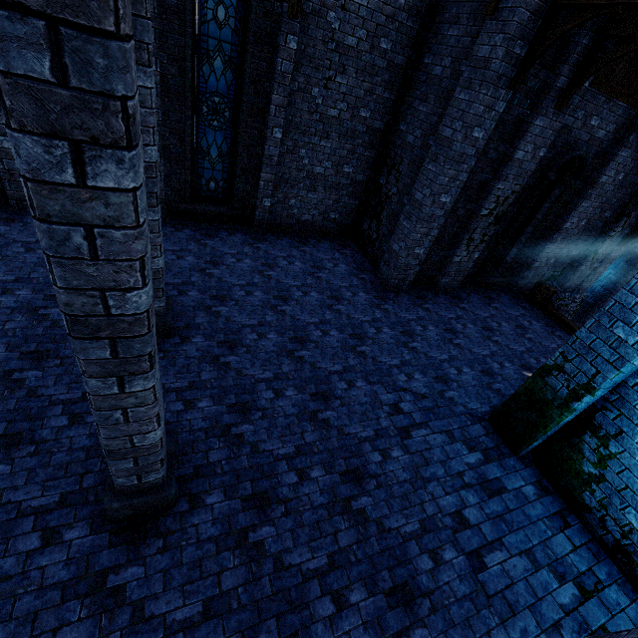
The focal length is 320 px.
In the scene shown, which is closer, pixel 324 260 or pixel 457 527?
pixel 457 527

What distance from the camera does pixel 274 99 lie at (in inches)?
322

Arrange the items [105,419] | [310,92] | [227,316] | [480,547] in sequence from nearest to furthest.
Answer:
[105,419] → [480,547] → [227,316] → [310,92]

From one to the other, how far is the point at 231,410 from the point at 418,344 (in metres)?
4.87

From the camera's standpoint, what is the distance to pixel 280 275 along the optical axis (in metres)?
8.79

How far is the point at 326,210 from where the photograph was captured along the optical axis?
1087cm

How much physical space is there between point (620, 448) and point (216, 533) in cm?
598

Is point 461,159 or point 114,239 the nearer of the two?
point 114,239

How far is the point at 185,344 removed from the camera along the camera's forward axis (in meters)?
6.10

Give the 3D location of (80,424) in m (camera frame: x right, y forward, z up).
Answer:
(-3.38, 4.52, -1.49)

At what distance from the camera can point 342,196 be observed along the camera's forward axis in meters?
10.7

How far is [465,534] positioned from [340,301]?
5548mm

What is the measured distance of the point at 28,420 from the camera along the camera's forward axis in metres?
4.38

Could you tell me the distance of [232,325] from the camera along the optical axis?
269 inches

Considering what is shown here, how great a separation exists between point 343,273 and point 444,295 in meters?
3.45

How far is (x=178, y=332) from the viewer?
6285 millimetres

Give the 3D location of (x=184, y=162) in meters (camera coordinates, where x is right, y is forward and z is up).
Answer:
(-3.65, 8.69, 4.25)

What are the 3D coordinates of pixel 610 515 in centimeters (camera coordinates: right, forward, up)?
(458, 501, -309)

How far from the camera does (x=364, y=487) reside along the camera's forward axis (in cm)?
488

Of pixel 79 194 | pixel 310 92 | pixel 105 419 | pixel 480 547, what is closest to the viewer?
pixel 79 194

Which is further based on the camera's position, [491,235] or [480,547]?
[491,235]

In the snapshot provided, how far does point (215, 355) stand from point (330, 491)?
3.15 meters

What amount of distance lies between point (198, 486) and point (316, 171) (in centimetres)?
892
